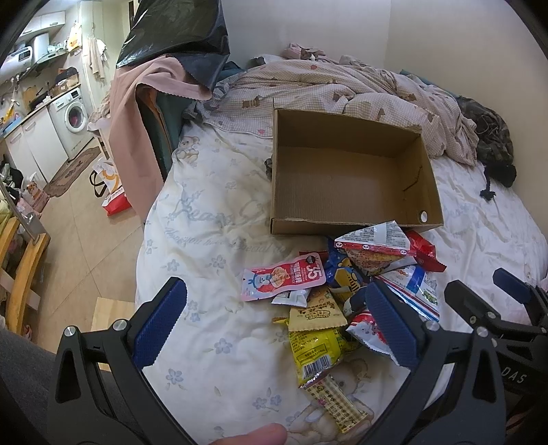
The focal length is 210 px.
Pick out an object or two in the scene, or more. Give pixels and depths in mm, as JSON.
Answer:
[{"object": "yellow packet", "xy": [318, 345], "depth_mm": 181}, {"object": "bed", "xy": [212, 219], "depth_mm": 358}, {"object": "tan packet", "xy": [314, 313], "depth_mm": 207}]

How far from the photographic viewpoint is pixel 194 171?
1.492 feet

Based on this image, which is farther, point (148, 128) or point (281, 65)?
point (281, 65)

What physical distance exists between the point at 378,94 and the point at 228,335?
2.311 feet

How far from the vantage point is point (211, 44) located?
553mm

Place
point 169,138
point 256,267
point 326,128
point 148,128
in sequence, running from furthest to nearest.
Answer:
point 169,138, point 148,128, point 326,128, point 256,267

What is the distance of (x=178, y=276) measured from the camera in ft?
0.920

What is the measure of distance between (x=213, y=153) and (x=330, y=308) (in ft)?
1.496

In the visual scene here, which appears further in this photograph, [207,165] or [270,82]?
[270,82]

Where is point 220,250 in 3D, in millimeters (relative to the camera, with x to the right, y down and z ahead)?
(-85, 47, 312)

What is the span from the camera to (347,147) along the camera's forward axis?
0.386 metres

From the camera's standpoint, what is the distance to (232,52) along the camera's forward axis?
1220mm

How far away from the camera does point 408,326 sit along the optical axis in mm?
62

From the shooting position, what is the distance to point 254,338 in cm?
22.9

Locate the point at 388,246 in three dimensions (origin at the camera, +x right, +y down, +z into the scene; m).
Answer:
(0.134, 0.033, 0.223)

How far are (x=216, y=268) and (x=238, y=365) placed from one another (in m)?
0.142

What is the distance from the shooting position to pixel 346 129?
335mm

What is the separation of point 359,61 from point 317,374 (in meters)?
1.637
